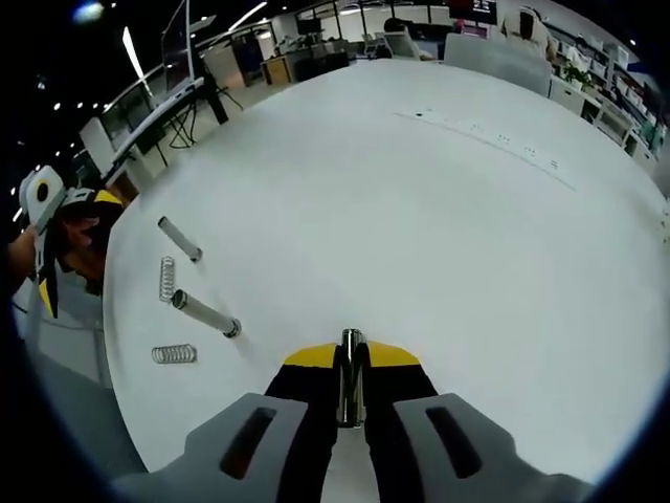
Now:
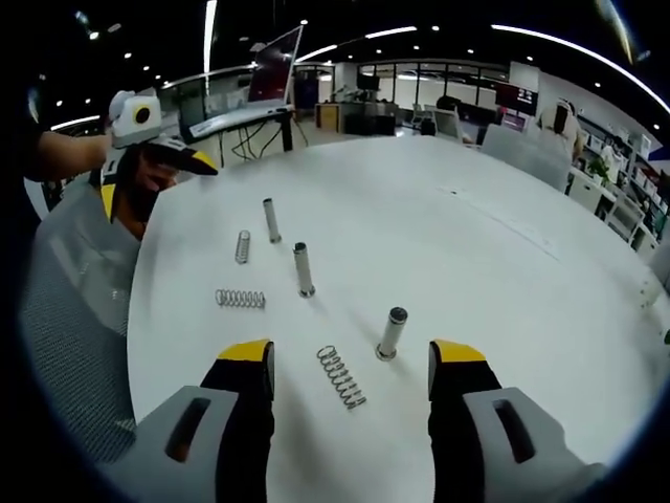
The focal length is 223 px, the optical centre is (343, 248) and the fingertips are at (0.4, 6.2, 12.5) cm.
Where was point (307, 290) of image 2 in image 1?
[230, 330]
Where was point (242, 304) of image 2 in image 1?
[177, 360]
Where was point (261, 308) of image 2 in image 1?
[193, 361]
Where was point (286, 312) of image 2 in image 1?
[216, 359]
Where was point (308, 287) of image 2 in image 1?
[230, 326]
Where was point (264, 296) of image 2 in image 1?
[193, 346]
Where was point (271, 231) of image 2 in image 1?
[186, 250]
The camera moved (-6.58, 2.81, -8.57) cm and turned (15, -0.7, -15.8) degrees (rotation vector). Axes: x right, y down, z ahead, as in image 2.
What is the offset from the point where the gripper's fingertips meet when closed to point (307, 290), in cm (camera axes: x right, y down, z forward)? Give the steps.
Same point in image 1: (230, 330)
Lens distortion: too large to triangulate
Estimated depth ≈ 21.0 cm
Right of the camera = (x − centre x) × depth ÷ focal length = (307 − 343) × 21.0 ÷ 223 = -3.4 cm
Down from the camera = (y − centre y) × depth ÷ focal length = (290 − 248) × 21.0 ÷ 223 = 4.0 cm
Offset = (right, down, depth) − fingertips = (-3.4, 4.0, 21.0) − (0.4, 6.2, 12.5) = (-3.8, -2.2, 8.5) cm
Between the fingers? no
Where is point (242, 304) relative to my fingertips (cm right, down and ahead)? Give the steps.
Same point in image 1: (177, 360)
Lens distortion: too large to triangulate
Estimated depth ≈ 20.0 cm
Right of the camera ≈ -10.0 cm
Down from the camera ≈ 5.5 cm
Offset = (right, down, depth) − fingertips = (-10.0, 5.5, 20.0) − (0.4, 6.2, 12.5) = (-10.4, -0.7, 7.5) cm
Between the fingers? no
